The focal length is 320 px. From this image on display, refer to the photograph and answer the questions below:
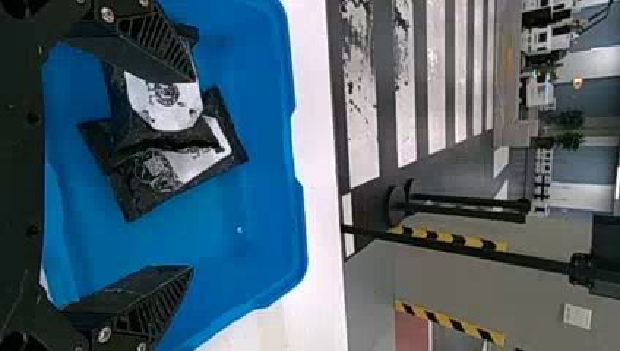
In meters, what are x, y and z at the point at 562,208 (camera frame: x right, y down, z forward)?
(7.723, 1.048, 9.607)

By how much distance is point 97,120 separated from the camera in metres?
0.268

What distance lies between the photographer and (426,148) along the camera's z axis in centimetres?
308.2

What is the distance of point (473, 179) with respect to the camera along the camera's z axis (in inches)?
183.58

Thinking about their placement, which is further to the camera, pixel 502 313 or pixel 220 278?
pixel 502 313

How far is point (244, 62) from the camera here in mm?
358

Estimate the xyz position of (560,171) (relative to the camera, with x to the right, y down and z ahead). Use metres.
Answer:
(7.623, -0.075, 9.540)

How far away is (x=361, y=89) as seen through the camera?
6.805 feet

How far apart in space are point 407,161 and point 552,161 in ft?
31.463

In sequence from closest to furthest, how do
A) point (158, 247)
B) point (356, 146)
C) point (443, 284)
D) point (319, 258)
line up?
1. point (158, 247)
2. point (319, 258)
3. point (356, 146)
4. point (443, 284)

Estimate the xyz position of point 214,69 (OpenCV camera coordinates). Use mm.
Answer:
(-111, -121, 363)

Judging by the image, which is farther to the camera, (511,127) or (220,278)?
(511,127)

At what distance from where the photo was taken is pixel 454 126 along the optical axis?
12.365ft

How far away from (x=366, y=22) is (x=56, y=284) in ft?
7.274

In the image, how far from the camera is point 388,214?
2.448 meters

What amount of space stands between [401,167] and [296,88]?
2.312 m

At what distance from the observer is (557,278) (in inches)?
73.92

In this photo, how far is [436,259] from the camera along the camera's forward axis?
2.347 m

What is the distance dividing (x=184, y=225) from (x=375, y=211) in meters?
2.072

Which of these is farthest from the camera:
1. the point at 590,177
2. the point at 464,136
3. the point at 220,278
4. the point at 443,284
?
the point at 590,177

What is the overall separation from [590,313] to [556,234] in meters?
0.523

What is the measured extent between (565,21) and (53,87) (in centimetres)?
1035.7

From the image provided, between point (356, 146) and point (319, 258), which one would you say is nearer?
point (319, 258)
